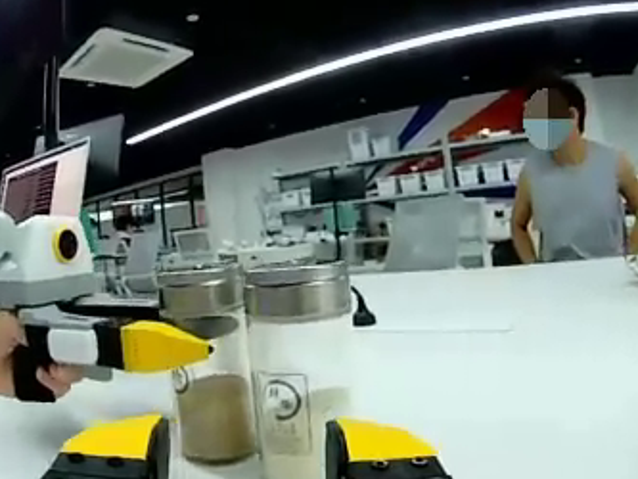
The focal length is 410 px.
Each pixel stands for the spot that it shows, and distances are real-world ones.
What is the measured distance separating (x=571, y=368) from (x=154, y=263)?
3.158m

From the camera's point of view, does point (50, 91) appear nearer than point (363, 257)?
Yes

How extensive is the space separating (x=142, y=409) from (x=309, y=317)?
212mm

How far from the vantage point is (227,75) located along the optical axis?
4.056 metres

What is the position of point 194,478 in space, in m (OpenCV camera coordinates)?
(-0.067, 0.140, 0.197)

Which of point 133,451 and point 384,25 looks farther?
point 384,25

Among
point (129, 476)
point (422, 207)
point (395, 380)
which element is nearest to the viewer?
point (129, 476)

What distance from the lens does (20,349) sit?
22.0cm

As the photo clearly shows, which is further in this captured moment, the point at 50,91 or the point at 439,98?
the point at 439,98

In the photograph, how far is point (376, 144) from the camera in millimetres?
5490

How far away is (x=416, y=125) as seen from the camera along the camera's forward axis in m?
5.356

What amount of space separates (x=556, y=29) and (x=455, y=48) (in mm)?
1302

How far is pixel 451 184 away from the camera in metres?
5.022

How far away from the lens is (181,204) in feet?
16.719

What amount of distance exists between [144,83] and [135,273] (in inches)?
73.03

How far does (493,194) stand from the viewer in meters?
4.738

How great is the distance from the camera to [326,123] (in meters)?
5.433

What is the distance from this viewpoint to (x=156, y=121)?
4660 millimetres

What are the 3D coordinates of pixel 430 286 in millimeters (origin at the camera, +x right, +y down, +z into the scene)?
(242, 100, 849)

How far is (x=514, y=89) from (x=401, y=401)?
5448 mm

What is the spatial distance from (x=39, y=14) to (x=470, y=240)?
7.892 feet

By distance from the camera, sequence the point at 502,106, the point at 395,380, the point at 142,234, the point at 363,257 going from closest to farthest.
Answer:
the point at 395,380, the point at 142,234, the point at 502,106, the point at 363,257

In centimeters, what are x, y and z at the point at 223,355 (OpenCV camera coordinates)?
(-5.3, 6.6, 21.7)
